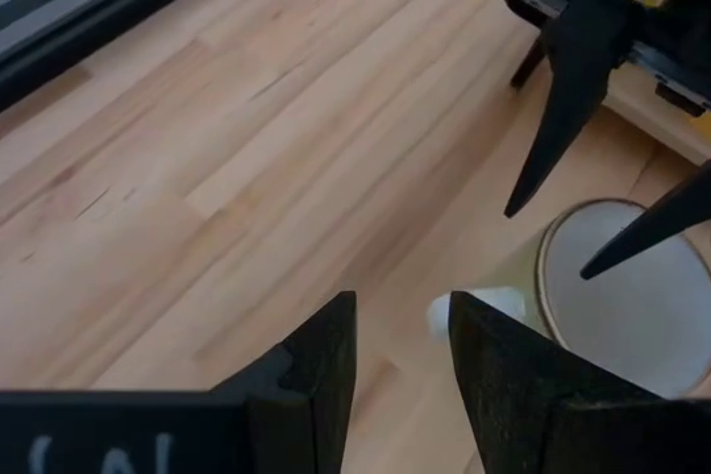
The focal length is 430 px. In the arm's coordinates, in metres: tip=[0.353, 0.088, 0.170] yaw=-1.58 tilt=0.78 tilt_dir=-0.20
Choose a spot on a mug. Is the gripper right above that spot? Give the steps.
Mug: pixel (632, 296)
Spot straight below the gripper: (336, 383)
Error right in the picture ≈ 0.120 m
Error up in the picture ≈ 0.027 m
Picture right, in the arm's axes = (cos(yaw), sin(yaw)) = (cos(-1.58), sin(-1.58)) = (-0.009, -1.000)
Picture up, in the arm's axes = (-sin(yaw), cos(yaw)) = (1.000, -0.009)
Move = error right * picture right + error up * picture up = 0.120 * (-0.009, -1.000) + 0.027 * (1.000, -0.009) = (0.026, -0.120) m
Target = tip + move = (0.353, 0.088) + (0.026, -0.120) = (0.379, -0.032) m
Distance to move = sqrt(0.026^2 + (-0.120)^2) = 0.123 m
Lined up (within 0.02 m)? 0.123 >= 0.02, so no
